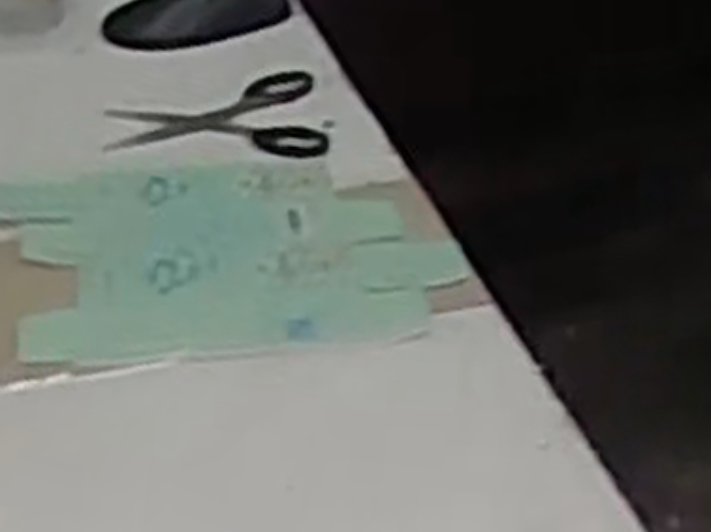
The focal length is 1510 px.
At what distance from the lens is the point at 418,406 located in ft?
2.50

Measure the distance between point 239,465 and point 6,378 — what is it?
140 mm

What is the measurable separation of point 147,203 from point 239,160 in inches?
2.71

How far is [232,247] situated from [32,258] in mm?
116

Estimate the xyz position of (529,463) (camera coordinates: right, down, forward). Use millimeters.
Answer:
(84, 96, 734)

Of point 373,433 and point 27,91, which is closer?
point 373,433

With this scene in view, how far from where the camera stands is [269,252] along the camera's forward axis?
2.861 feet

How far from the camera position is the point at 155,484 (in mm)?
714

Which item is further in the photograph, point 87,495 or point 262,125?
point 262,125

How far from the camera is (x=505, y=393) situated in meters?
0.77

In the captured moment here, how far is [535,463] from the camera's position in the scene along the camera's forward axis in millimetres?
734

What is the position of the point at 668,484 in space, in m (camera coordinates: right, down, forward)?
(0.357, 0.250, 1.749)

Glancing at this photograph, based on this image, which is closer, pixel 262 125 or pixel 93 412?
pixel 93 412

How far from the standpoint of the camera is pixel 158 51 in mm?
1080

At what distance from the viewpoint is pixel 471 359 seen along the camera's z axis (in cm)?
79.5

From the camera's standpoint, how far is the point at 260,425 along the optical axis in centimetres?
75.5

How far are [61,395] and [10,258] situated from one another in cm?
13.3

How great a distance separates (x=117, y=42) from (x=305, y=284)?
1.073 feet

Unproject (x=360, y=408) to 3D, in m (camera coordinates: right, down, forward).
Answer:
(0.002, 0.072, 0.762)

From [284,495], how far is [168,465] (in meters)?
0.06

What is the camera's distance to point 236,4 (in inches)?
43.06
